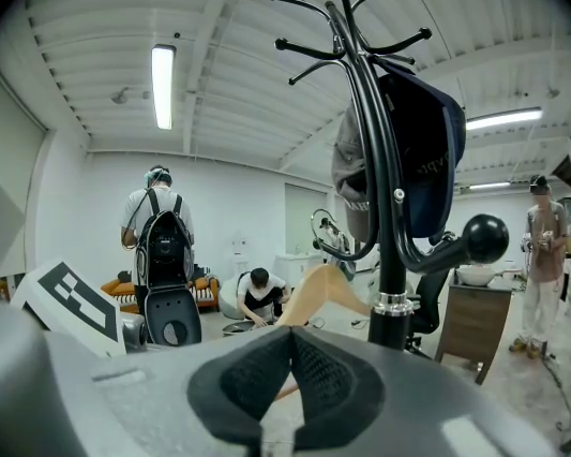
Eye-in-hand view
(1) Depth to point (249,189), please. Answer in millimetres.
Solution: 3350 millimetres.
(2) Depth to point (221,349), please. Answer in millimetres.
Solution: 62 millimetres.
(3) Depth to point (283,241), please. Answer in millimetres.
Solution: 3596 millimetres.
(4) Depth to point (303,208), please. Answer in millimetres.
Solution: 4048 millimetres.
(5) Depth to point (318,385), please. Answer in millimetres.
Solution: 63 millimetres.
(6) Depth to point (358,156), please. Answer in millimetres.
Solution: 255 millimetres.
